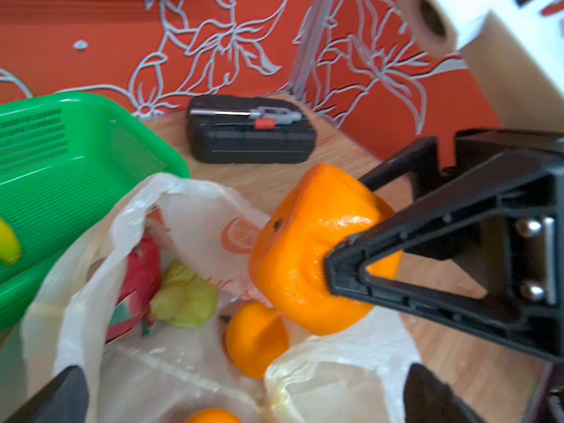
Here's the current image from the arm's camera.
Looking at the pink dragon fruit at x=141, y=277 and the spot at pixel x=461, y=113, what sits nearer the lens is the pink dragon fruit at x=141, y=277.
The Euclidean distance from the spot at pixel x=18, y=47 to the pink dragon fruit at x=141, y=277 measures 398 mm.
Measured from the camera, the spot at pixel x=508, y=288 is 129 mm away.
Out of the spot at pixel x=18, y=47 and the spot at pixel x=292, y=277, the one further from the camera is the spot at pixel x=18, y=47.
The scene depth at the spot at pixel x=39, y=279 is 274 mm.
